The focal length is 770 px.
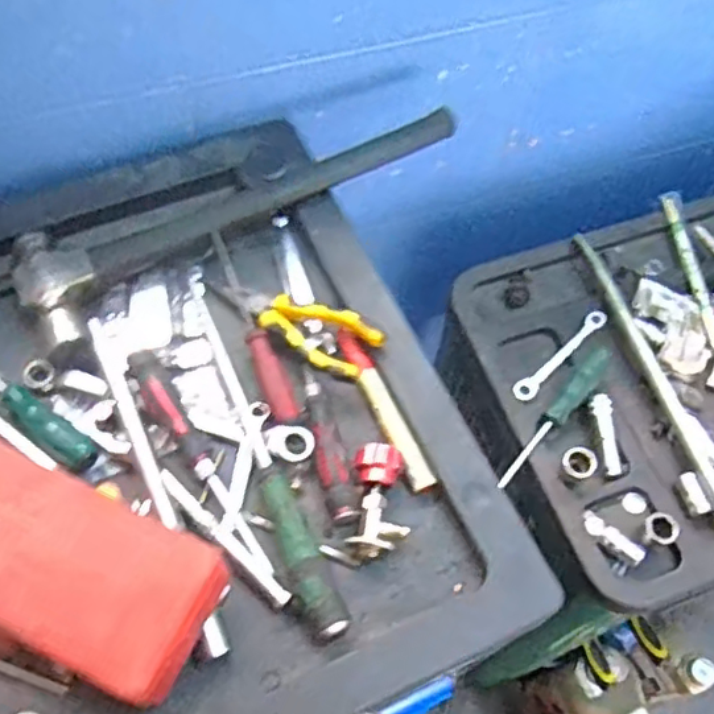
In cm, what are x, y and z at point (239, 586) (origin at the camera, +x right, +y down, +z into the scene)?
(-7.9, 15.5, 52.1)

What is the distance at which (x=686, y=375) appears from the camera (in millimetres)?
796

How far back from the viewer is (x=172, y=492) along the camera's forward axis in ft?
1.71

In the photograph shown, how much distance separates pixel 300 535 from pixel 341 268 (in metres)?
0.22

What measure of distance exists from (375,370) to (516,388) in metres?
0.26

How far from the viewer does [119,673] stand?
1.361 feet

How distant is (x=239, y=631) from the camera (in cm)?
50.2

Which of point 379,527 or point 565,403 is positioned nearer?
point 379,527

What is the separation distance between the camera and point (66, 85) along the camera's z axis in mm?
594

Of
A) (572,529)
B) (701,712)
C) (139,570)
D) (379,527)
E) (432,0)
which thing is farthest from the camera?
(701,712)

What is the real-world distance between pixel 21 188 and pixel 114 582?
0.35 m

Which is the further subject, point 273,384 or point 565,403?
point 565,403

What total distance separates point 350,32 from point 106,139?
0.718ft

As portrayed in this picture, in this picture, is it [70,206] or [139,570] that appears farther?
[70,206]

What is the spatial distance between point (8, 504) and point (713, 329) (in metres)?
0.69

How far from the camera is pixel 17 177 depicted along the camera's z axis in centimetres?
63.2

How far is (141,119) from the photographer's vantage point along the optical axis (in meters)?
0.64

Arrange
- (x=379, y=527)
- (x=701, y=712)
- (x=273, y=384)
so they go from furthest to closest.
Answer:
(x=701, y=712)
(x=273, y=384)
(x=379, y=527)

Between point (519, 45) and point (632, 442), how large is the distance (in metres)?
0.40

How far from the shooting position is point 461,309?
82.6 cm

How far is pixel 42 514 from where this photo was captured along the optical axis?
0.47 metres

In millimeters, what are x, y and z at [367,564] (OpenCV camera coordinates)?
(7, 145, 537)

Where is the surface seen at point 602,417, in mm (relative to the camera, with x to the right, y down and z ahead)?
(241, 60, 753)
